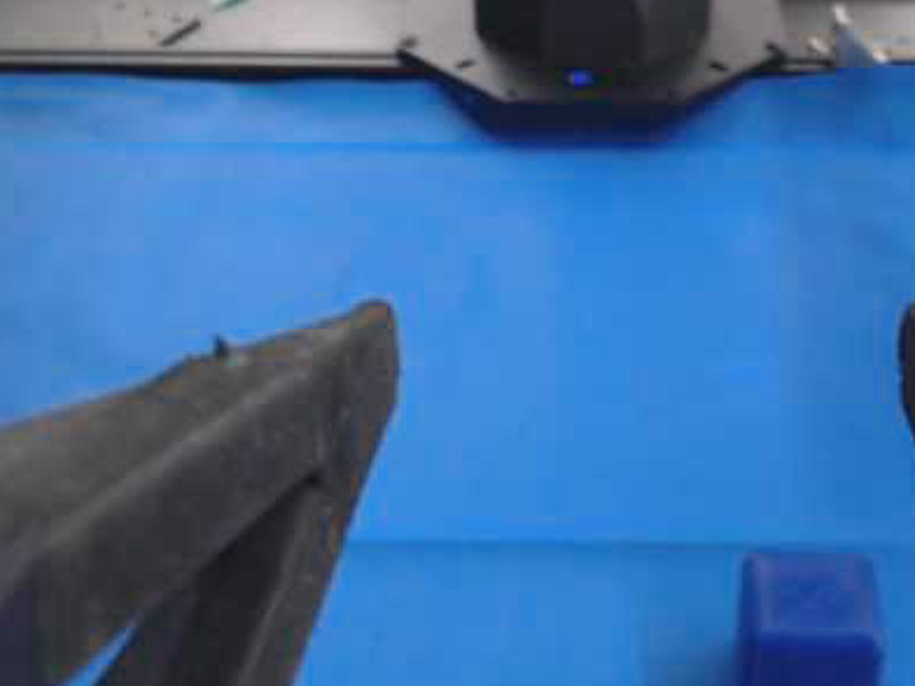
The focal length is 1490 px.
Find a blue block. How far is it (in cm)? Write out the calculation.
Location: (811, 645)
Endpoints: (738, 645), (878, 645)
Span in the image = 878 - 738 = 140 px
Physical span: about 3.9 cm
Depth = focal length * physical span / span in the image = 1490 * 3.9 / 140 = 41.5 cm
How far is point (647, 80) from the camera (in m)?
0.71
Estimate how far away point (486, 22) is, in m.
0.74
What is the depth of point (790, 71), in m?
0.75
